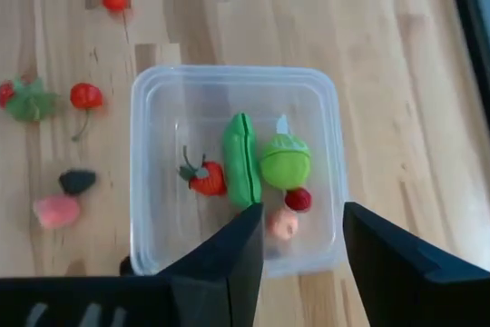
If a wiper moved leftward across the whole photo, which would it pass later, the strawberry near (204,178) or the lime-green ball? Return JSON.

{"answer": "the strawberry"}

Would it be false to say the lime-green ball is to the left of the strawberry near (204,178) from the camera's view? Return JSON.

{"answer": "yes"}

